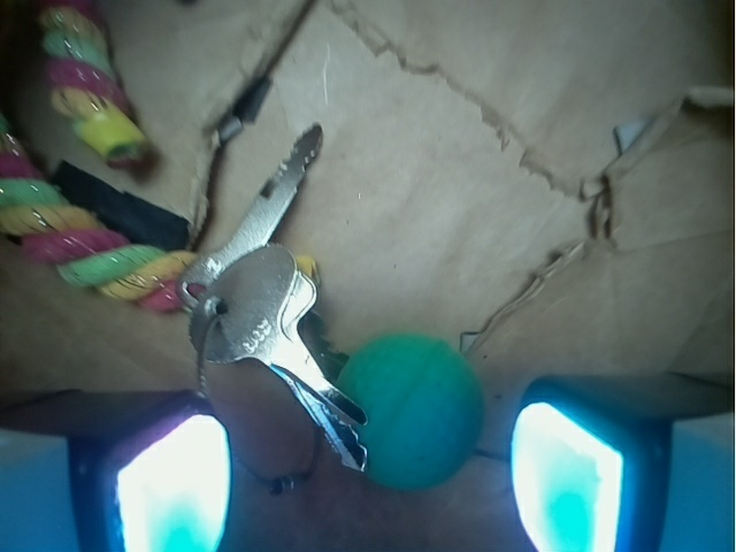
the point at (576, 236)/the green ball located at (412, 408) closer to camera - the green ball located at (412, 408)
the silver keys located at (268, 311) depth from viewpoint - 92 millimeters
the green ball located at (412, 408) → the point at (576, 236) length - 75 millimeters
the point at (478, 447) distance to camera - 121 millimeters
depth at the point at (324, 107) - 111 millimeters
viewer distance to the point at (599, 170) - 110 millimeters
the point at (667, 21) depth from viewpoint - 103 millimeters
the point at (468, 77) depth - 109 millimeters
